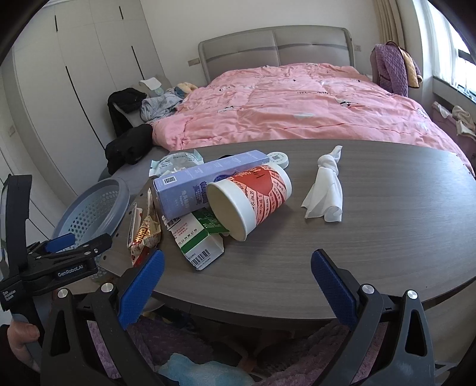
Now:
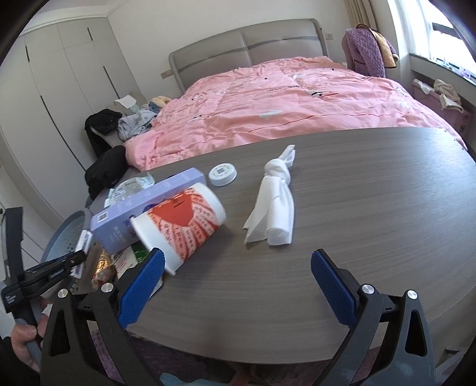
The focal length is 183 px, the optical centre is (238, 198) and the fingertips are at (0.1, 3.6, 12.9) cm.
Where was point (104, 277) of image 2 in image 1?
[149, 244]
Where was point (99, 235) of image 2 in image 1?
[165, 198]
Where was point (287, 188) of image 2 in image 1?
[337, 179]
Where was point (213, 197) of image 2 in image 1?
[286, 175]
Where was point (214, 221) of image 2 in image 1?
[284, 196]
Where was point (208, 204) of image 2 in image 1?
[282, 180]
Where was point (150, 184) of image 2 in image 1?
[199, 160]
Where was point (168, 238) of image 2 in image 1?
[252, 203]
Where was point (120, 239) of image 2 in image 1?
[184, 204]
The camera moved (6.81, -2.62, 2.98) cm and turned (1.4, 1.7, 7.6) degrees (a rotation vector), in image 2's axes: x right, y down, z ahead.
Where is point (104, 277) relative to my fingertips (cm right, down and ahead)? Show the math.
In image 1: (149, 244)
Lens distortion: too large to triangulate
Depth by eye ~ 17.7 cm
Right of the camera ~ -17.7 cm
Down from the camera ~ 10.4 cm
Offset = (right, down, depth) - fingertips = (-17.7, 10.4, 17.7) - (0.1, 3.6, 12.9) = (-17.8, 6.8, 4.8) cm
Between the fingers? no
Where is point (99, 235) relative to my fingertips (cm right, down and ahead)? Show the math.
In image 1: (165, 198)
Lens distortion: too large to triangulate
Depth by eye ~ 15.6 cm
Right of the camera ~ -15.3 cm
Down from the camera ~ 4.1 cm
Offset = (right, down, depth) - fingertips = (-15.3, 4.1, 15.6) - (0.1, 3.6, 12.9) = (-15.4, 0.5, 2.7) cm
Between the fingers? no
